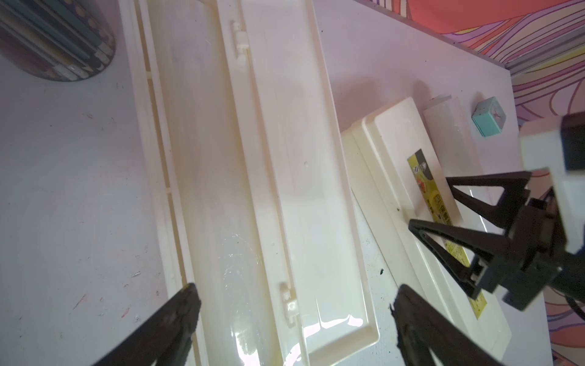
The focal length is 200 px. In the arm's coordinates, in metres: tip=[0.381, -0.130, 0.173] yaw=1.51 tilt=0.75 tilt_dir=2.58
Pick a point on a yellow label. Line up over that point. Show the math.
Yellow label: pixel (417, 162)
Spot straight below the gripper: (238, 249)
Error right in the picture ≈ 0.193 m
Error up in the picture ≈ 0.094 m
Picture right, in the arm's axes = (cos(yaw), sin(yaw)) = (cos(1.51), sin(1.51)) = (0.061, 0.998)
Picture up, in the arm's axes = (-sin(yaw), cos(yaw)) = (-0.998, 0.061)
Move = error right * picture right + error up * picture up = 0.193 * (0.061, 0.998) + 0.094 * (-0.998, 0.061) = (-0.082, 0.198) m
New position = tip + move = (0.381, -0.130) + (-0.082, 0.198) = (0.299, 0.068) m
Length of the move = sqrt((-0.082)^2 + 0.198^2) = 0.214 m
Lined up before the move (within 0.02 m)? 0.214 >= 0.02, so no
